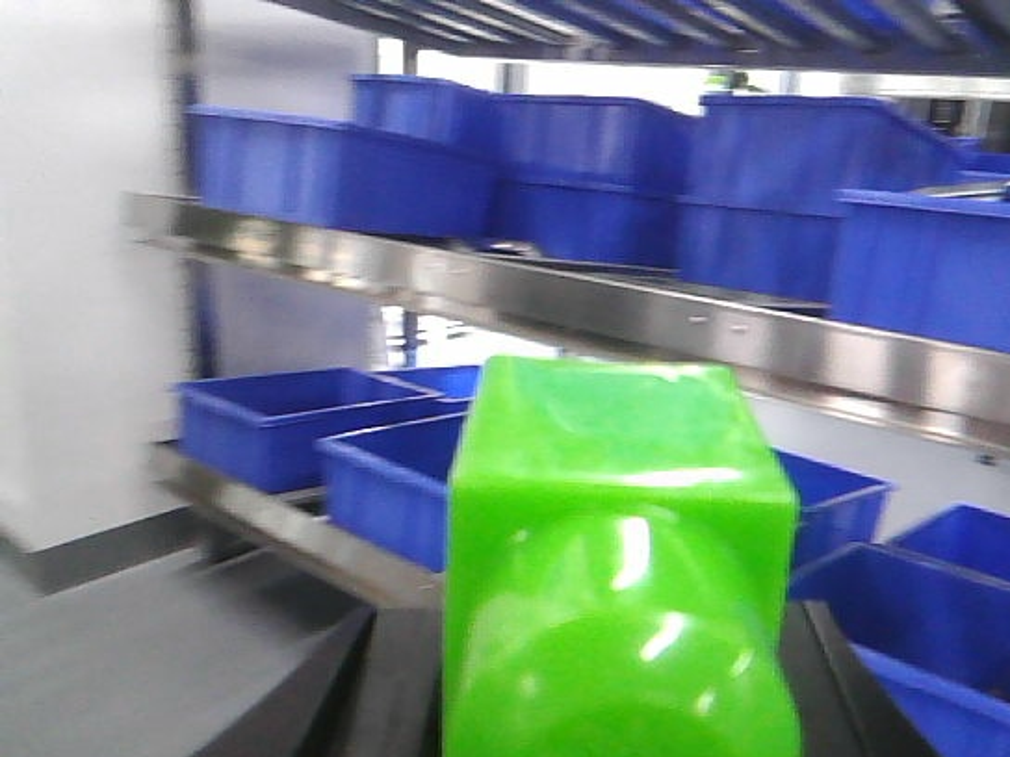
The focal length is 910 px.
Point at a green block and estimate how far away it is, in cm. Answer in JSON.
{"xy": [613, 538], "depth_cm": 8.4}
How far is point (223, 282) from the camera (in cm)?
217.5
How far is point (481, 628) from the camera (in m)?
0.084
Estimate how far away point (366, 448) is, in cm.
175.1
